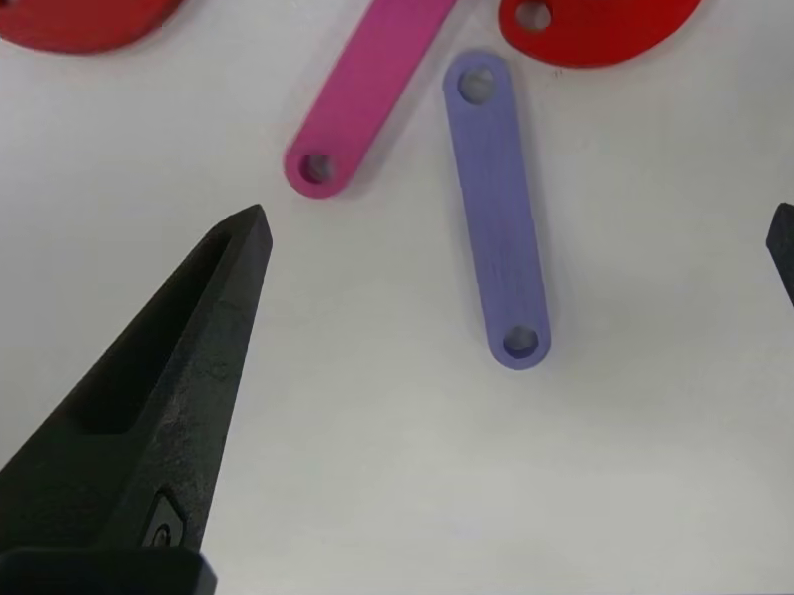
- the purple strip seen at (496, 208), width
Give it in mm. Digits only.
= 18
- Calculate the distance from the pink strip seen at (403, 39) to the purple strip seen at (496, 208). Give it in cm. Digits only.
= 5.0
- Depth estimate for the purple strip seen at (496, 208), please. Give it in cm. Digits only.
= 17.6
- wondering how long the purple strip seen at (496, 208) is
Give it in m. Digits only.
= 0.089
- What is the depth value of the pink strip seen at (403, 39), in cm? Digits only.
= 16.7
